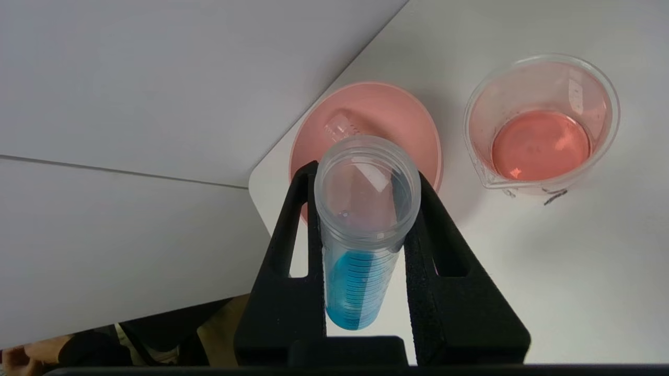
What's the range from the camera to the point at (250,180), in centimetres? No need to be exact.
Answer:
around 48 centimetres
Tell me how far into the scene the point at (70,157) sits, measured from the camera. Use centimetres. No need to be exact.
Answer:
around 30 centimetres
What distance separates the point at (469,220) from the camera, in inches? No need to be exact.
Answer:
around 12 inches
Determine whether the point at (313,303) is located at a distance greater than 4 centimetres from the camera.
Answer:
yes
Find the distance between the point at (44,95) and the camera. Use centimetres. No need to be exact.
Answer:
around 25 centimetres
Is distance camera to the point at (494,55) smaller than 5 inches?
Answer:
no
